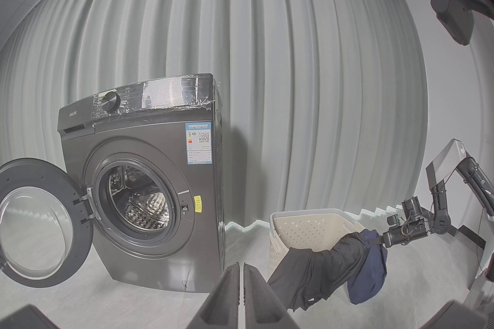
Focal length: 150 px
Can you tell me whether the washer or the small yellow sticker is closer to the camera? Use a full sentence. Between the small yellow sticker and the washer, the nearer to the camera turns out to be the small yellow sticker.
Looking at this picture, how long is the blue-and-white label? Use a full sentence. Measured end to end, the blue-and-white label is approximately 113 mm.
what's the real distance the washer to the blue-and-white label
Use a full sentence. Measured in 3D, the distance from the washer to the blue-and-white label is 554 mm.
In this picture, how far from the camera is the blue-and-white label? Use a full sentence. The range from the camera to the blue-and-white label is 392 mm.
